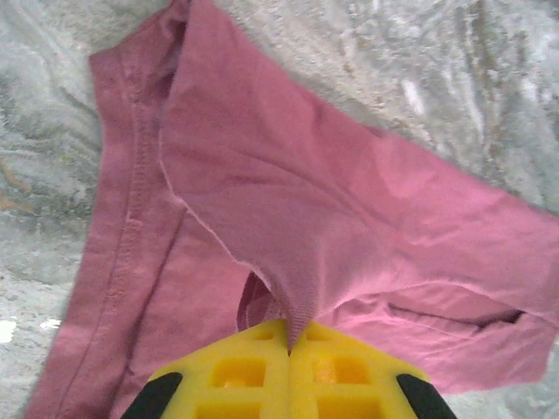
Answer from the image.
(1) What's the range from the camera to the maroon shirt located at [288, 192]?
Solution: Around 7.8 inches
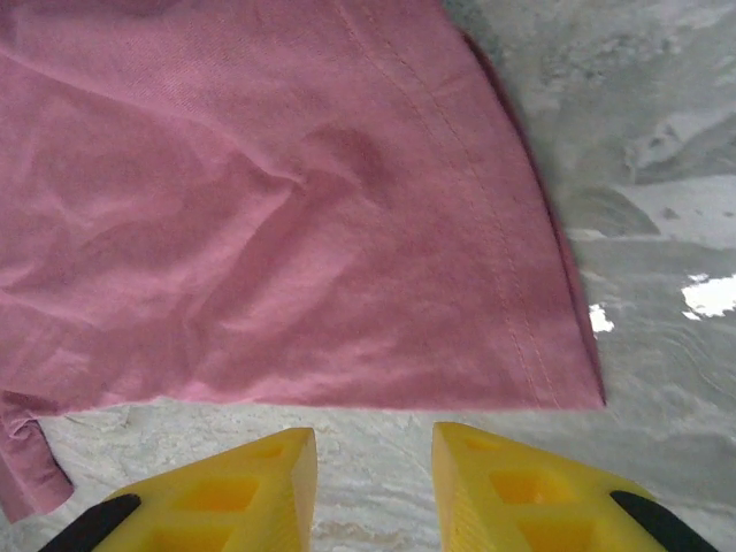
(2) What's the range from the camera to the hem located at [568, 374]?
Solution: Around 5.9 inches
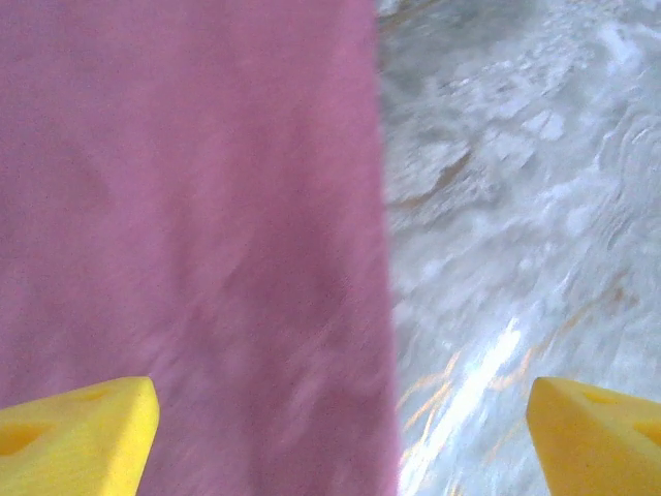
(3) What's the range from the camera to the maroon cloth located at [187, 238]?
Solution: Around 5.4 inches
